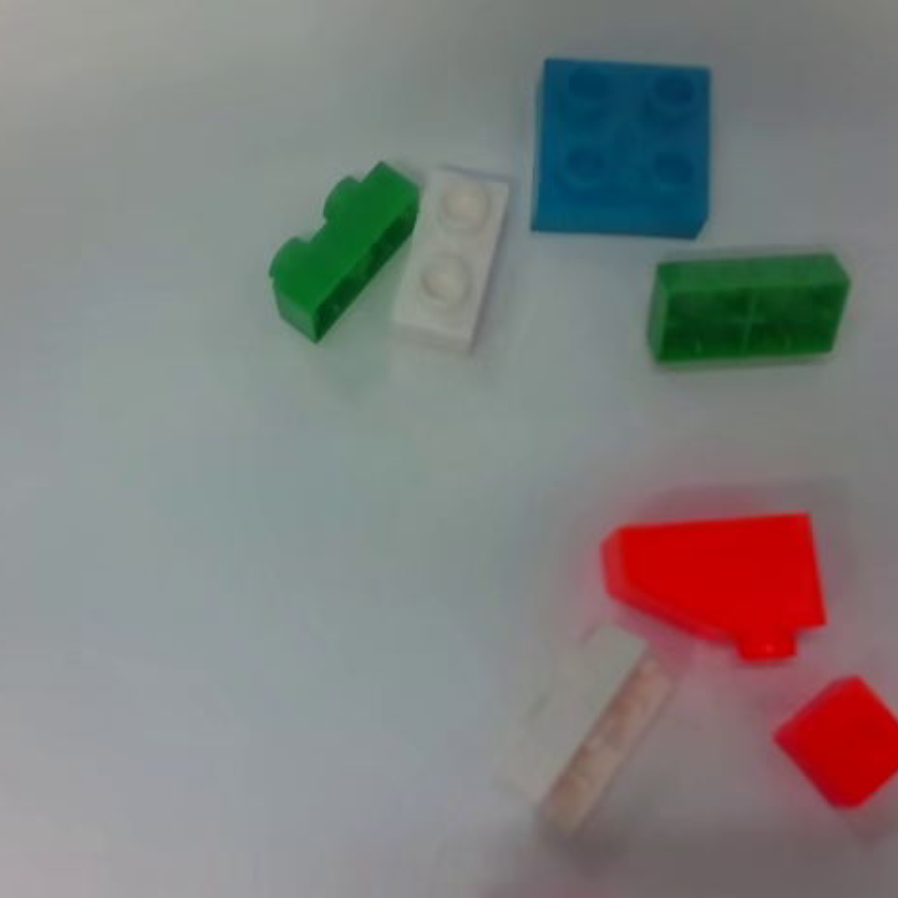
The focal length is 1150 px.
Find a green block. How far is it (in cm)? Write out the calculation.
Position in the image: (744, 307)
Opposite edges: (652, 313), (845, 303)
Span in the image = √((845 − 652)² + (313 − 303)²) = 193 px
Physical span ≈ 3.3 cm
Distance from the camera = focal length × physical span ÷ span in the image = 1150 × 3.3 ÷ 193 = 19.7 cm
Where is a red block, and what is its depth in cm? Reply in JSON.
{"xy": [718, 577], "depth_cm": 19.4}
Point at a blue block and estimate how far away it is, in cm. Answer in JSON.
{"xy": [623, 145], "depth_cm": 21.8}
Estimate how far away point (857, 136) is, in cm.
22.7
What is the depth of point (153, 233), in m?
0.228
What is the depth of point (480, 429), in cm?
21.5
